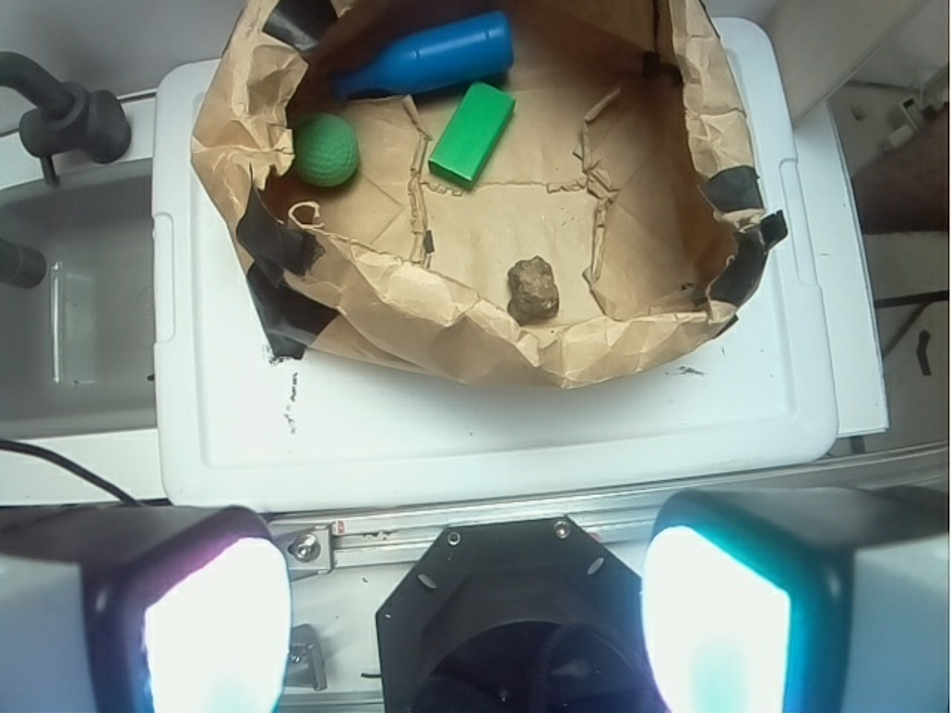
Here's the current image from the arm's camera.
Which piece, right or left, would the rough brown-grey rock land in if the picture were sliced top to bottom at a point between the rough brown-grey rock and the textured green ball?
right
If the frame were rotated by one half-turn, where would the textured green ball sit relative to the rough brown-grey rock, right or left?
right
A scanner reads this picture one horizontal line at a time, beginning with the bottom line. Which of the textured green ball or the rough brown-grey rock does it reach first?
the rough brown-grey rock
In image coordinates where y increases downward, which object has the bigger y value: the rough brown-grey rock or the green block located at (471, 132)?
the rough brown-grey rock
